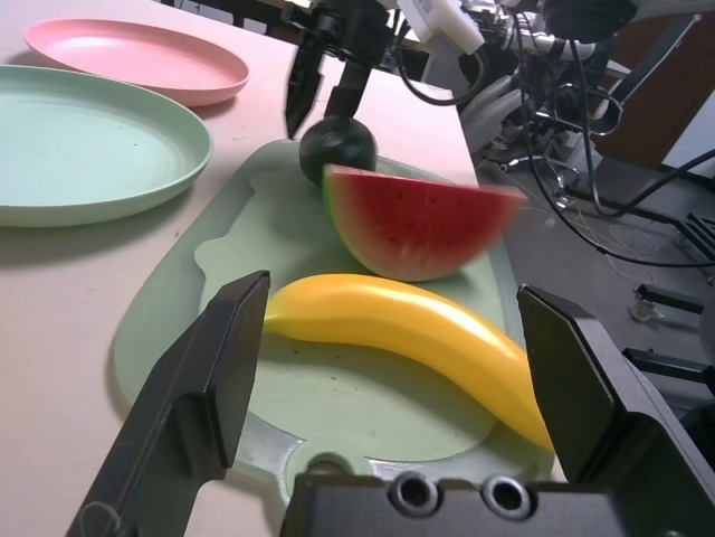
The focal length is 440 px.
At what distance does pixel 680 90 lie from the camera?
3048mm

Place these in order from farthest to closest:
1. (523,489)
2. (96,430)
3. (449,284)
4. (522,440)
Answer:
(449,284), (522,440), (96,430), (523,489)

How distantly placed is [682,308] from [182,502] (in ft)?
7.37

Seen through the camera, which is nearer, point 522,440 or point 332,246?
point 522,440

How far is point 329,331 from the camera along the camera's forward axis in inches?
8.18

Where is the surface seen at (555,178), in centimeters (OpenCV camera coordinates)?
(122.0, -57.3, 270.8)

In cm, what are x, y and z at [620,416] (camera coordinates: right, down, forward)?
(4.7, 2.6, 7.8)

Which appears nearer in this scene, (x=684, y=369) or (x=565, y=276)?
(x=684, y=369)

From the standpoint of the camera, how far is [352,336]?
211 mm

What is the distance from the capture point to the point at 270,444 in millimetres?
173

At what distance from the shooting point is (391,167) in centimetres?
42.2

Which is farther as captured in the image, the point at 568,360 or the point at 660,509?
the point at 568,360

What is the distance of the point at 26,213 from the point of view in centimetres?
20.8

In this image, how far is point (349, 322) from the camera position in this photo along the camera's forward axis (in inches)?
8.23

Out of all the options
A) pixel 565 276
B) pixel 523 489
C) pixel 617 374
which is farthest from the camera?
pixel 565 276

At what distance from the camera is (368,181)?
0.23 m

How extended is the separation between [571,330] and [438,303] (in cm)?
12.3

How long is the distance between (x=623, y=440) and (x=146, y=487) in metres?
0.08

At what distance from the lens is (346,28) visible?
0.32 metres

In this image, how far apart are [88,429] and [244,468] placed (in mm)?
59

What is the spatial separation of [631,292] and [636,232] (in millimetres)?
750

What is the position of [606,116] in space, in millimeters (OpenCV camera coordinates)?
(1420, -884, 2504)

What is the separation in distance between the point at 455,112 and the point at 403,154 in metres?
0.24
